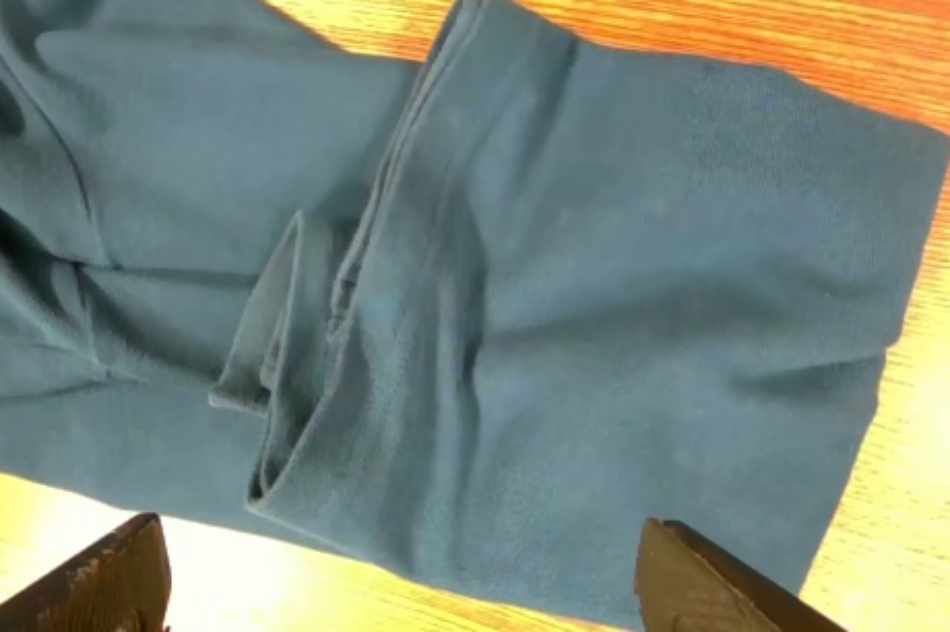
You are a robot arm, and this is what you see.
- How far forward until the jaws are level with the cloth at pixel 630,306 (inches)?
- 5.2 in.
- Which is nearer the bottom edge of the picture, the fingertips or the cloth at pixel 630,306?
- The fingertips.
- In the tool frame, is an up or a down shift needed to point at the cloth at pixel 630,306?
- Down.
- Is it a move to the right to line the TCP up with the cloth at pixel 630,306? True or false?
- True.
